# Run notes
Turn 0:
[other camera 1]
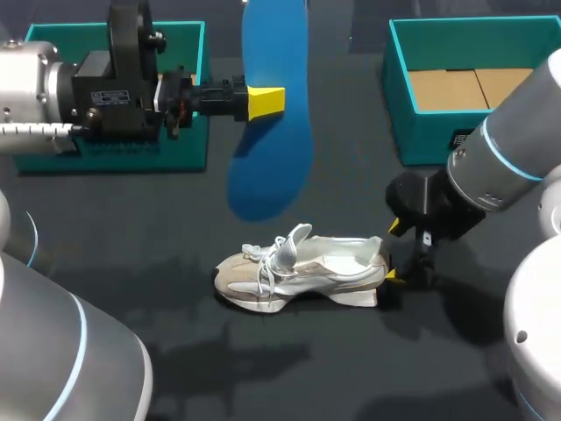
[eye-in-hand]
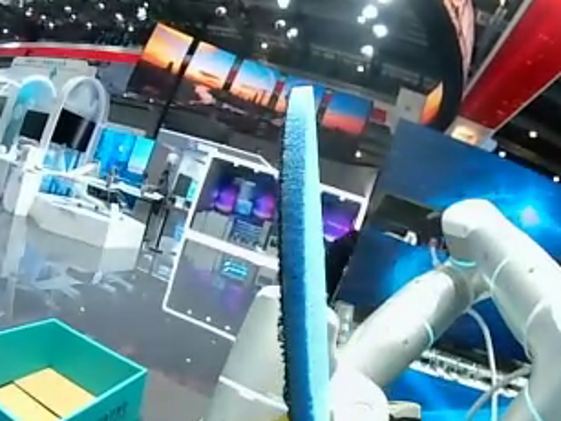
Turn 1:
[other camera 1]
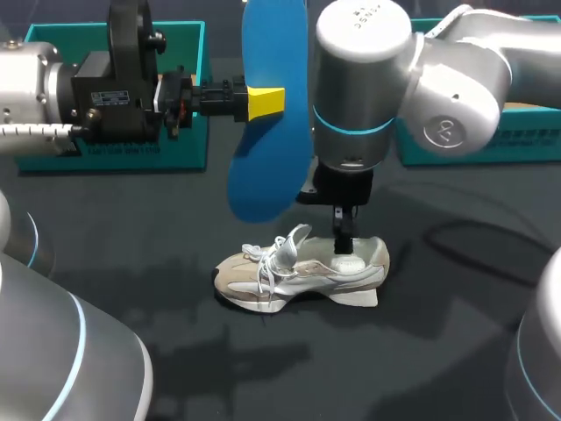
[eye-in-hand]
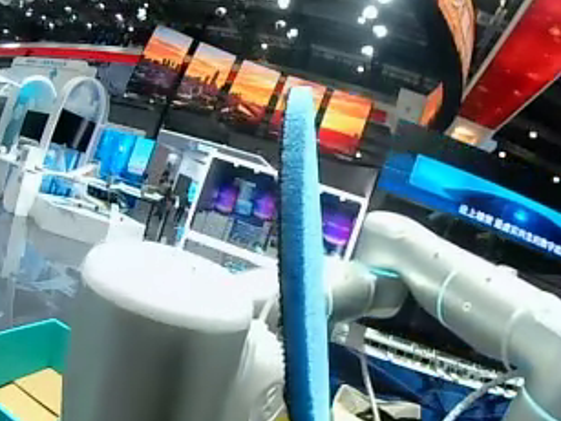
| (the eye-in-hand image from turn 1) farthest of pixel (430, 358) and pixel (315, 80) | pixel (315, 80) |
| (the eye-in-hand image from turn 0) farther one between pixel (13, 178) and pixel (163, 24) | pixel (163, 24) |
